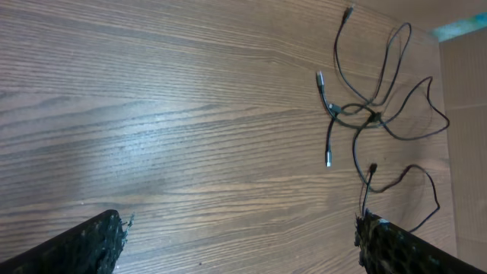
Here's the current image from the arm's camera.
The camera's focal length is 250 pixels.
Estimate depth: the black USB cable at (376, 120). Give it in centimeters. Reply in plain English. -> 57.4 cm, roughly.
